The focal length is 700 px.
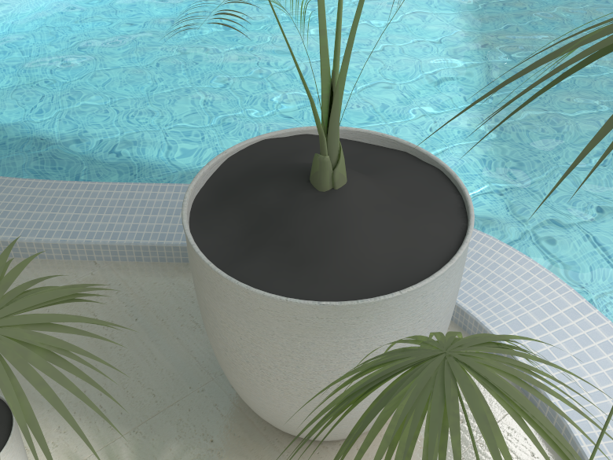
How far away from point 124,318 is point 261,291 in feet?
3.18

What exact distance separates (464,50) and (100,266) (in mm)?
2820

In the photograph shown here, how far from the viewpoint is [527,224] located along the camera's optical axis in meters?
2.95

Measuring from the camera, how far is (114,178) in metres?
3.22

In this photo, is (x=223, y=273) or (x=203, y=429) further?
(x=203, y=429)

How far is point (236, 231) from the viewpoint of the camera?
153 cm

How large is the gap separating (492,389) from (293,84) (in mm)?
3174

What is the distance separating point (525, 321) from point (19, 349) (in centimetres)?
147

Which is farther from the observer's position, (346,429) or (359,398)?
(346,429)

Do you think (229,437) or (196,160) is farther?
(196,160)

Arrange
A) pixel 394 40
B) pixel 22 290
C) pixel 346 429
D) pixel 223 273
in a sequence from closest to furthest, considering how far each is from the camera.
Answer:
pixel 22 290
pixel 223 273
pixel 346 429
pixel 394 40

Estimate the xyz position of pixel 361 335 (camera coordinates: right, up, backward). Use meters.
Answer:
(0.11, -0.21, -1.41)

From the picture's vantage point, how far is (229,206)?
5.16 ft

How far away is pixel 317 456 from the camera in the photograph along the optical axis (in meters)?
1.82

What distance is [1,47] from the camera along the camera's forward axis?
14.1 ft

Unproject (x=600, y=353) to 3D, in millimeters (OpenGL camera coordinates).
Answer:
(835, -350, -1970)

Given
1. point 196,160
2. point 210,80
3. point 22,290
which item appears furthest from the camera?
point 210,80

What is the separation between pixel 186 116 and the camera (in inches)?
144

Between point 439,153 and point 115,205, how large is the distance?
1616 millimetres

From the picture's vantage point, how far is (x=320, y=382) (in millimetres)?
1502

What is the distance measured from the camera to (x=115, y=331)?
2154 millimetres

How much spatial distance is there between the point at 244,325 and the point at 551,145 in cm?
248

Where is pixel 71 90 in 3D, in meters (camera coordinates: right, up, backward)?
(-1.31, 0.78, -3.88)
